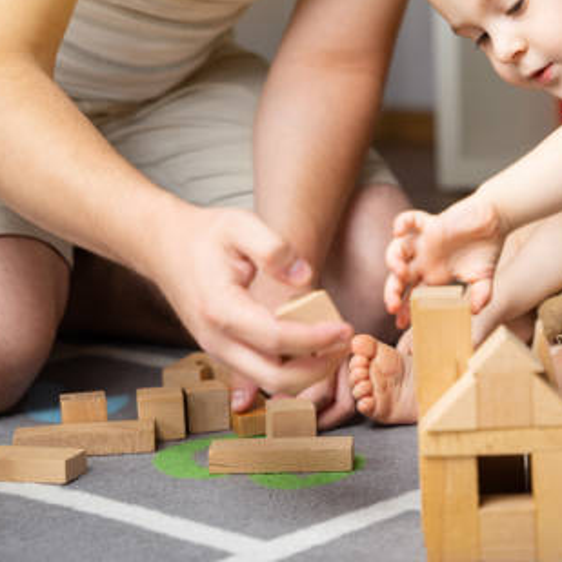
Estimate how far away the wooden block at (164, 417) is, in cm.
119.8
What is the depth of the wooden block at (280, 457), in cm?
110.3
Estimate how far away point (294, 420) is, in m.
1.171
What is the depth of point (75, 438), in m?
1.161
